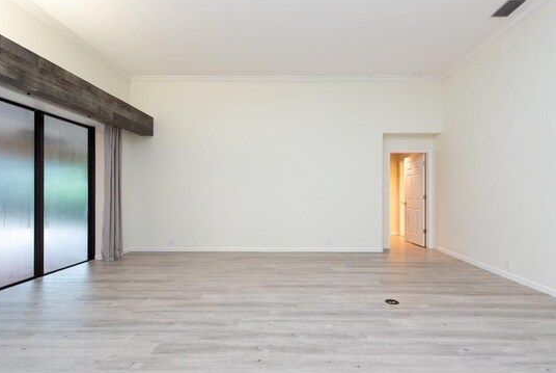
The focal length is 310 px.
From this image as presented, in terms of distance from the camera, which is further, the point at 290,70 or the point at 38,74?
the point at 290,70

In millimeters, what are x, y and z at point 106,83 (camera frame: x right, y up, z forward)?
(-2946, 1765, 5533)

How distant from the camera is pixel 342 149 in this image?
620 centimetres

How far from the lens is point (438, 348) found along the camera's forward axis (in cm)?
223

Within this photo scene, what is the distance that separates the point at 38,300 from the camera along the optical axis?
3463mm

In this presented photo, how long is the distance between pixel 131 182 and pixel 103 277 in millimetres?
2400

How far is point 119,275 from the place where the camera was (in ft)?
14.7

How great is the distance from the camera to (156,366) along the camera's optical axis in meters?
2.09

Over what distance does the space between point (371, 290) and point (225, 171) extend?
3725 millimetres

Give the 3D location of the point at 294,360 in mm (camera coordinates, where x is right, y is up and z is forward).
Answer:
(115, -1202, 2129)

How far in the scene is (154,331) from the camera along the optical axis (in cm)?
262

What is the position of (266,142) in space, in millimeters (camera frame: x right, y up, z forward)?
(-226, 869, 6265)

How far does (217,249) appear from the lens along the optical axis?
621 cm

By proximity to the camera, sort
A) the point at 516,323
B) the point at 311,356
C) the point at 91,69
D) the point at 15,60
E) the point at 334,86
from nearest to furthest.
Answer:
the point at 311,356 < the point at 516,323 < the point at 15,60 < the point at 91,69 < the point at 334,86

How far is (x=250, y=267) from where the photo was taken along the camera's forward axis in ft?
16.0

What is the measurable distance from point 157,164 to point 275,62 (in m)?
3.04

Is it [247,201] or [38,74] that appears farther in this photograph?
[247,201]

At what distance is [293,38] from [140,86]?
136 inches

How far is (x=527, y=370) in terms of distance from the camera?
193 centimetres

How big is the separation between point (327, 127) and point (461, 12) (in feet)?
9.41

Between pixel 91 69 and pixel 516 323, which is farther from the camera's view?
pixel 91 69

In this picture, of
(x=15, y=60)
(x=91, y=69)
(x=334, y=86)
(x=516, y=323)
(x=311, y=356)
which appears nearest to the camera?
(x=311, y=356)

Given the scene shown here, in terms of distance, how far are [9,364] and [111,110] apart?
3.70 m
